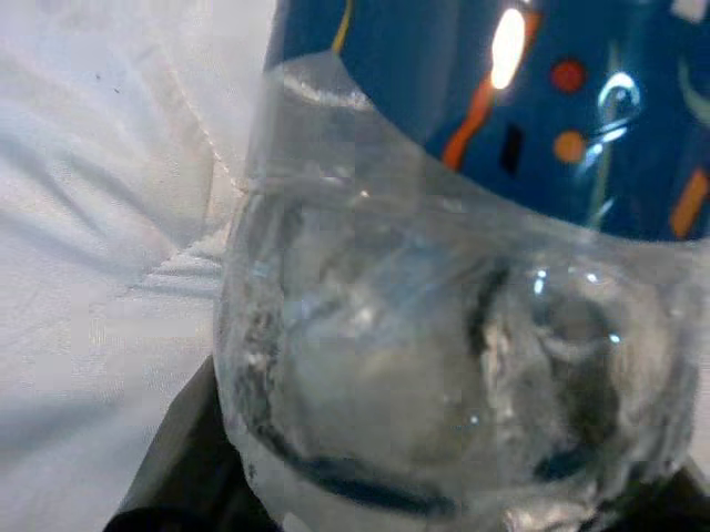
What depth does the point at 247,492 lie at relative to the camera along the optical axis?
7.2 cm

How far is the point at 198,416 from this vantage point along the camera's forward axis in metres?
0.065

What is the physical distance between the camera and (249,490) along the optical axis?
7.3 centimetres

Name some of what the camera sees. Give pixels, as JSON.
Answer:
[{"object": "bottle", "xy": [444, 367]}]

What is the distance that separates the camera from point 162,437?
6.4 centimetres
